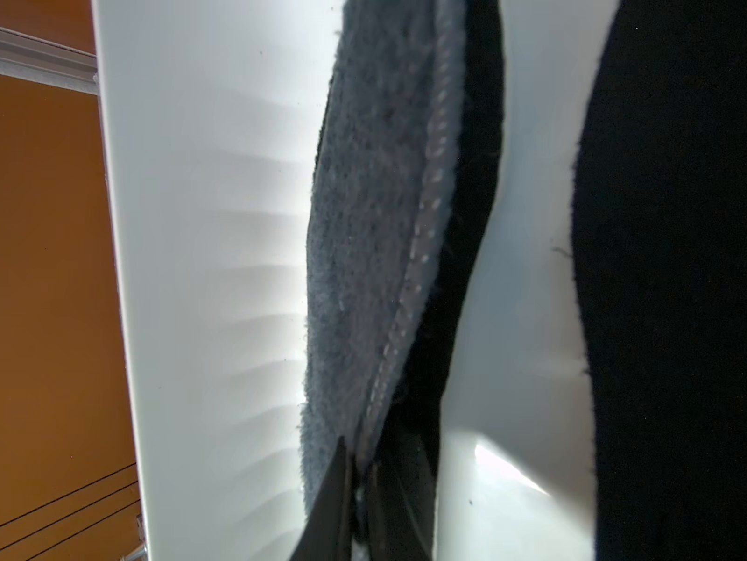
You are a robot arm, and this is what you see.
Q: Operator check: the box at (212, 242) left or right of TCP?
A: Left
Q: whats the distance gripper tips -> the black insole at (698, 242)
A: 3.6 inches
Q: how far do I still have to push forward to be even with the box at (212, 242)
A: 2.3 inches
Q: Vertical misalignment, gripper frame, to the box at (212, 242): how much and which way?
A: Up 1.6 inches
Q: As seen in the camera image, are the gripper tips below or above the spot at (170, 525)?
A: Above
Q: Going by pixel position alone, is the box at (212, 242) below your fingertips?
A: No
